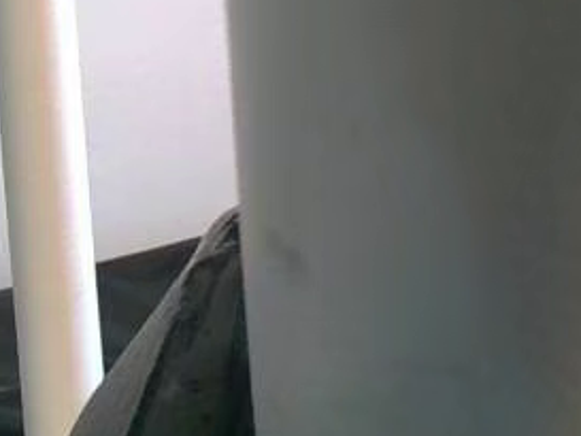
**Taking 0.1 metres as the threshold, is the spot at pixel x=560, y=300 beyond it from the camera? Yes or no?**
No.

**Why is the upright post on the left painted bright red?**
It isn't red; the post on the left is a pale, whitish colour.

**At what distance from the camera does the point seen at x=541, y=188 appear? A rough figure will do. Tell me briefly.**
It's 0.05 metres away.

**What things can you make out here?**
A pale post, a grey surface, dark material and a whitish background.

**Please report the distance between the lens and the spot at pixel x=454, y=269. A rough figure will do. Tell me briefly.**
0.05 metres.

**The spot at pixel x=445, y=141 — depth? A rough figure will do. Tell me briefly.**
Roughly 0.05 metres from the viewpoint.

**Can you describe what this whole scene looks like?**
A broad, plain grey surface fills the right side of the view, seen close up and slightly blurry. On the left stands a pale upright post, with dark material partly showing between the two. Behind them is a bright, plain whitish background.

